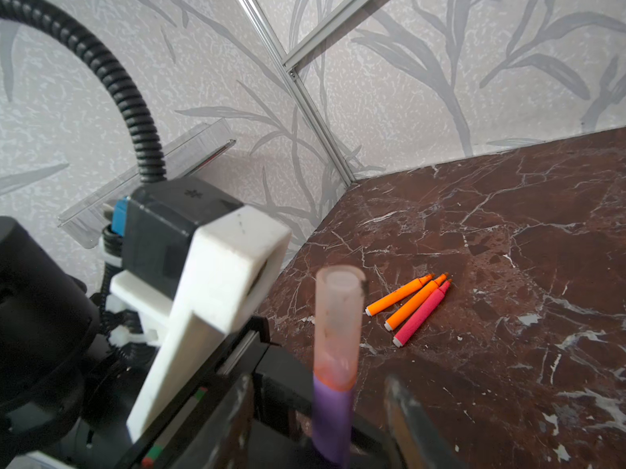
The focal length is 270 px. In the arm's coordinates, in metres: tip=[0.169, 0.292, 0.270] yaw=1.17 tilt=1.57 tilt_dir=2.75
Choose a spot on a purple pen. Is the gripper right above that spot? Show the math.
Purple pen: at (333, 421)
Spot straight below the gripper: (311, 386)
Gap right in the picture ≈ 0.000 m
Gap up in the picture ≈ -0.005 m
Picture right, in the arm's axes = (cos(yaw), sin(yaw)) = (cos(1.17), sin(1.17)) = (0.390, 0.921)
Picture up, in the arm's axes = (-sin(yaw), cos(yaw)) = (-0.921, 0.390)
Move = gap right × picture right + gap up × picture up = 0.000 × (0.390, 0.921) + (-0.005) × (-0.921, 0.390) = (0.005, -0.002) m
Target = tip + move = (0.169, 0.292) + (0.005, -0.002) = (0.174, 0.290) m
Distance to move = √(0.005² + (-0.002)²) = 0.005 m
Lined up (within 0.02 m)? 0.005 < 0.02, so yes
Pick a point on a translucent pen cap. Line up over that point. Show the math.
Translucent pen cap: at (337, 321)
Spot straight below the gripper: (311, 386)
Gap right in the picture ≈ 0.022 m
Gap up in the picture ≈ 0.000 m
Picture right, in the arm's axes = (cos(yaw), sin(yaw)) = (cos(1.17), sin(1.17)) = (0.390, 0.921)
Picture up, in the arm's axes = (-sin(yaw), cos(yaw)) = (-0.921, 0.390)
Move = gap right × picture right + gap up × picture up = 0.022 × (0.390, 0.921) + 0.000 × (-0.921, 0.390) = (0.009, 0.020) m
Target = tip + move = (0.169, 0.292) + (0.009, 0.020) = (0.178, 0.312) m
Distance to move = √(0.009² + 0.020²) = 0.022 m
Lined up to begin with (within 0.02 m)? 0.022 ≥ 0.02, so no
